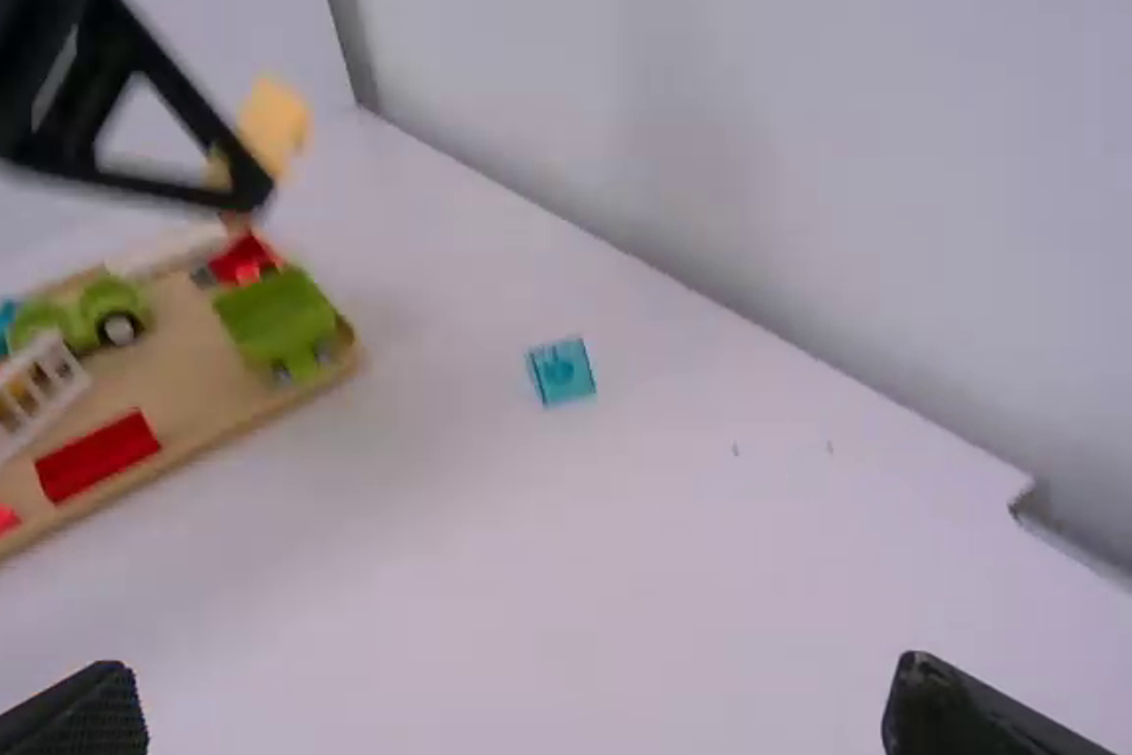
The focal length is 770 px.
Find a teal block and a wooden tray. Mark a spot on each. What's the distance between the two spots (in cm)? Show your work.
Teal block: pixel (563, 372), depth ≈ 45.2 cm
Wooden tray: pixel (199, 390), depth ≈ 50.2 cm
Gap across the image ≈ 23.4 cm
Depth gap = 50.2 - 45.2 = 5.0 cm
Total distance = sqrt(gap across the image^2 + depth gap^2) = sqrt(23.4^2 + 5.0^2) = 23.9 cm
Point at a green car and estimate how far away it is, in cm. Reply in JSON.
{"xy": [81, 317], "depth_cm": 54.0}
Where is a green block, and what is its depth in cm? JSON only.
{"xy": [280, 321], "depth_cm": 48.4}
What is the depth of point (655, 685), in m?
0.32
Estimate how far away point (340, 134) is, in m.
0.78
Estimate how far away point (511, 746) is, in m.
0.31
